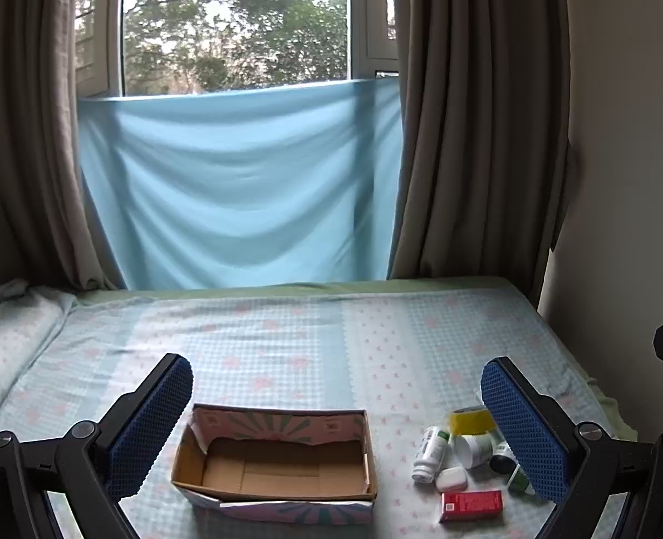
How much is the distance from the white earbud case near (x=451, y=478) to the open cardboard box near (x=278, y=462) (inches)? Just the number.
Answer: 12.4
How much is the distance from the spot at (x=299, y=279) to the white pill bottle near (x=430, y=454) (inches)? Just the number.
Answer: 35.6
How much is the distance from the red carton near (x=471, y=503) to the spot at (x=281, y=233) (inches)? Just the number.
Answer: 41.0
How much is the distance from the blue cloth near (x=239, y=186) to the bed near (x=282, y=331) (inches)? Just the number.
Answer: 21.8
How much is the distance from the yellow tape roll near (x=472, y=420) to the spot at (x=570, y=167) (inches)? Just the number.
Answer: 32.6
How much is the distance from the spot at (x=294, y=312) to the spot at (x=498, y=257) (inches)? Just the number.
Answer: 29.2
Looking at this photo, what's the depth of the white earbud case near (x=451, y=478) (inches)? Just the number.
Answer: 19.7
